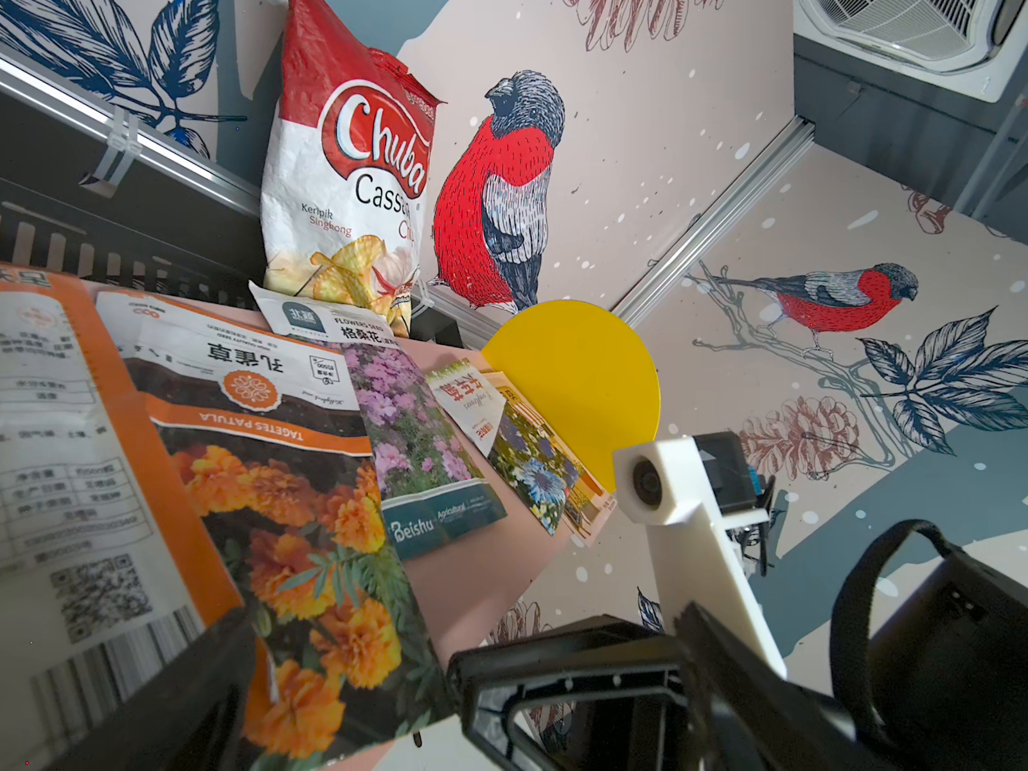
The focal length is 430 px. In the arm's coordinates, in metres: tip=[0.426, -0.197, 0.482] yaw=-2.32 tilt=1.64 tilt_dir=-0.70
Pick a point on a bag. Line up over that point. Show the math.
Bag: at (347, 162)
Going straight down, the gripper lands at: (326, 756)
Error right in the picture ≈ -0.123 m (measured parallel to the ground, though from here the point appears right of the landing spot)
Error up in the picture ≈ 0.251 m
Picture right, in the arm's axes = (cos(yaw), sin(yaw)) = (cos(-2.32), sin(-2.32)) = (-0.681, -0.732)
Picture up, in the arm's axes = (-sin(yaw), cos(yaw)) = (0.732, -0.681)
Move = error right × picture right + error up × picture up = -0.123 × (-0.681, -0.732) + 0.251 × (0.732, -0.681) = (0.267, -0.081) m
New position = tip + move = (0.426, -0.197) + (0.267, -0.081) = (0.693, -0.278) m
Distance to move = √(0.267² + (-0.081)²) = 0.279 m
Lined up to begin with (within 0.02 m)? 0.279 ≥ 0.02, so no
